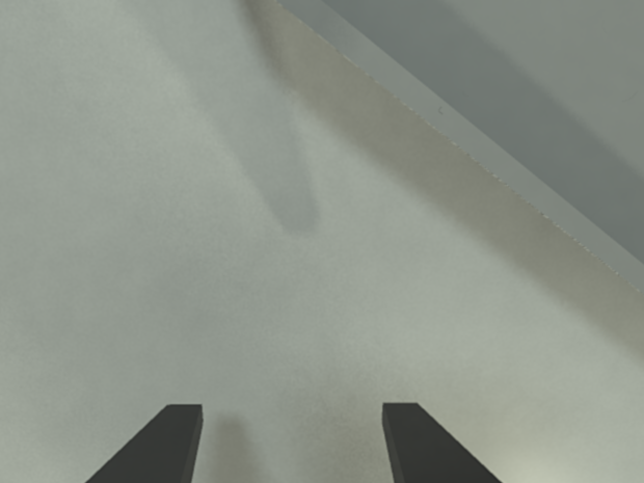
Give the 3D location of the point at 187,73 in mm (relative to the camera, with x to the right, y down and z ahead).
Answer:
(-25, -31, 98)

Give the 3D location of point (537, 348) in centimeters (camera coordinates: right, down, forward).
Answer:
(5.0, 2.5, 12.6)

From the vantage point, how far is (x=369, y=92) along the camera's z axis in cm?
10.1

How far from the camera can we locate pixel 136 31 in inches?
3.71

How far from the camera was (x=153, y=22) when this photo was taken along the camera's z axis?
0.308ft

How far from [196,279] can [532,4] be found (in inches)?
3.25

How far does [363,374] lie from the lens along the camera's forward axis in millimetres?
126

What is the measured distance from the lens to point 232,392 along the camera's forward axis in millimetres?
126

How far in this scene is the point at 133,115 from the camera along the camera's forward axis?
0.10 metres

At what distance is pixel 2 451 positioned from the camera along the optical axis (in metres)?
0.13

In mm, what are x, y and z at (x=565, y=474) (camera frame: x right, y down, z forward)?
(64, 61, 142)

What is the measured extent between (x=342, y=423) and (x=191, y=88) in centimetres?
8.5

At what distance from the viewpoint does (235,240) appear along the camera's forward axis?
111 millimetres

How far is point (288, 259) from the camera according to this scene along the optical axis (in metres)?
0.11

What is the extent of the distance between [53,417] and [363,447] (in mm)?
76

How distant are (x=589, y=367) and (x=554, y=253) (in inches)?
1.29
